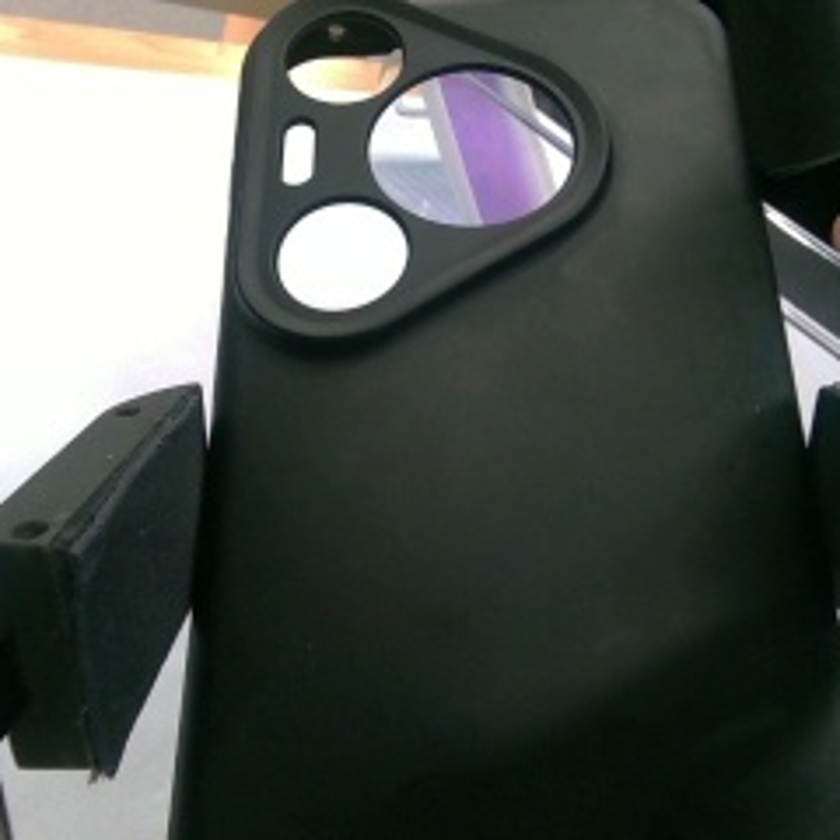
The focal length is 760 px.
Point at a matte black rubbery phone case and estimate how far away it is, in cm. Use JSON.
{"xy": [516, 652], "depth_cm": 8.8}
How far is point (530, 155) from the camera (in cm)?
36.0
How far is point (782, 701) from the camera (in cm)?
8.5
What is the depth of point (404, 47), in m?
0.12
